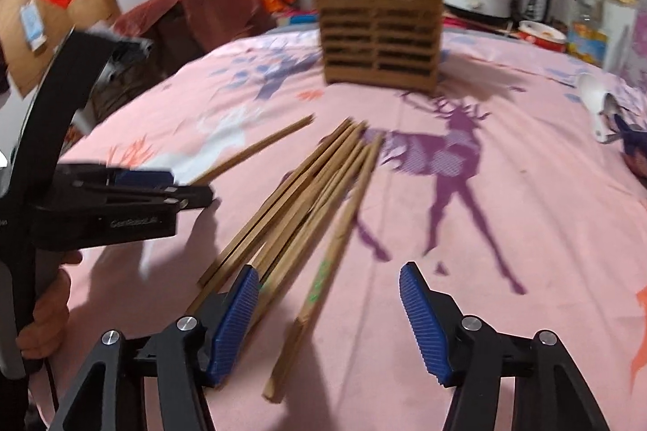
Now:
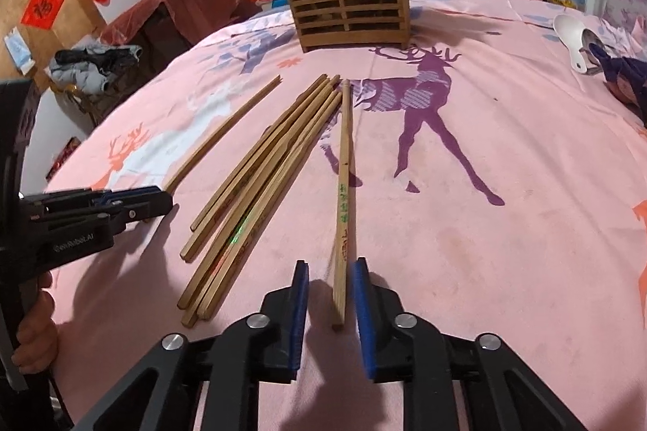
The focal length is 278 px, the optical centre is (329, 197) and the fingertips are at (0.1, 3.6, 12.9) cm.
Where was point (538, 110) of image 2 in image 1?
[562, 187]
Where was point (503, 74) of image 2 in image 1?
[529, 141]
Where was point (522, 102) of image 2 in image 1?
[547, 177]
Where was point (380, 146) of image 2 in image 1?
[409, 216]
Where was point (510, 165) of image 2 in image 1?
[534, 250]
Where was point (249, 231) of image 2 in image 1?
[269, 297]
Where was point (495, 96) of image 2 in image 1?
[522, 168]
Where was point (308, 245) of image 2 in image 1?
[332, 320]
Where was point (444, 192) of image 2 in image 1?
[472, 276]
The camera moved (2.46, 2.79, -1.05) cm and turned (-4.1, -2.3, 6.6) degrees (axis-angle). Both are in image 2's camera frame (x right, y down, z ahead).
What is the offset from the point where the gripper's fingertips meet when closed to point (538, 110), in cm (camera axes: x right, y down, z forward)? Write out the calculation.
Same point in image 1: (562, 187)
Lens distortion: too large to triangulate
Depth ≈ 16.7 cm
Right of the camera ≈ 16.6 cm
Down from the camera ≈ -6.9 cm
Offset = (right, down, depth) − fingertips = (16.6, -6.9, 16.7) − (0.1, 3.6, 12.9) = (16.5, -10.5, 3.8) cm
If I closed now, would that point be between the fingertips? no
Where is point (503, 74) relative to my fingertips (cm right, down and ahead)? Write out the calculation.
Same point in image 1: (529, 141)
Lens distortion: too large to triangulate
Depth ≈ 20.5 cm
Right of the camera ≈ 16.3 cm
Down from the camera ≈ -11.6 cm
Offset = (right, down, depth) − fingertips = (16.3, -11.6, 20.5) − (0.1, 3.6, 12.9) = (16.2, -15.2, 7.6) cm
If I closed now, would that point be between the fingertips? no
